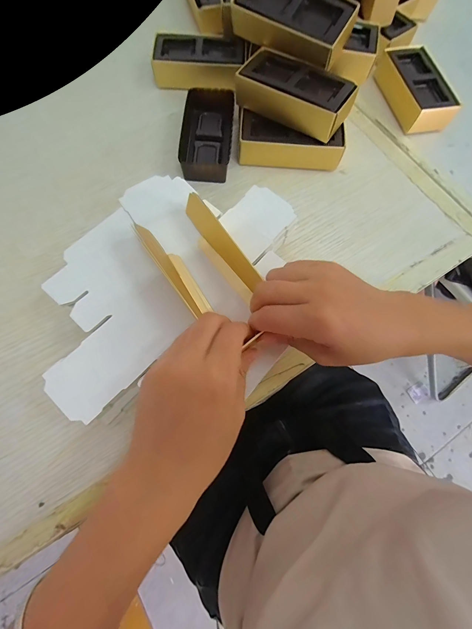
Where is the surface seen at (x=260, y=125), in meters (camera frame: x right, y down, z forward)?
(0.027, -0.210, 0.312)

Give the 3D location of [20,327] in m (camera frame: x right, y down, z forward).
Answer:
(-0.202, 0.012, 0.263)

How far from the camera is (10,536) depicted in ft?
0.690

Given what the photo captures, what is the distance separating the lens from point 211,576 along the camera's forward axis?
34.8 cm

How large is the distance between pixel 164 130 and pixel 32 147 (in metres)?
0.154

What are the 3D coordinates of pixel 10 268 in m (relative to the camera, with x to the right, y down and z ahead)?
(-0.224, -0.046, 0.279)

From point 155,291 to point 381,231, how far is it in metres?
0.252

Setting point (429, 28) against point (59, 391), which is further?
point (429, 28)

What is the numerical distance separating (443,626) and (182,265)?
284 millimetres

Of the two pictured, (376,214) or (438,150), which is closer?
(376,214)

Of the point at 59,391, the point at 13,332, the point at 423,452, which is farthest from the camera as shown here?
the point at 423,452

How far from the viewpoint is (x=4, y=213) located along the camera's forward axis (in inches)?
11.67

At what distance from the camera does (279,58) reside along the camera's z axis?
0.298 m

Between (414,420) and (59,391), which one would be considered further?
(414,420)

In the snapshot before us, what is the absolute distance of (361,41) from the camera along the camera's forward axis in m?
0.324

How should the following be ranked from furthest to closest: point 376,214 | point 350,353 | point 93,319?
point 376,214 → point 93,319 → point 350,353

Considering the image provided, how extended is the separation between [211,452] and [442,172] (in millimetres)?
405

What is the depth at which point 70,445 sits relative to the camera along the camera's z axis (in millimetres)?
232

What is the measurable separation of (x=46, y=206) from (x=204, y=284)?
0.208 metres

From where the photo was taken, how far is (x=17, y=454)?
9.02 inches

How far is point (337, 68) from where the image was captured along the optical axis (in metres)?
0.327

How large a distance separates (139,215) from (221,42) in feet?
0.919

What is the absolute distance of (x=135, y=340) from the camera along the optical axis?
0.224 meters
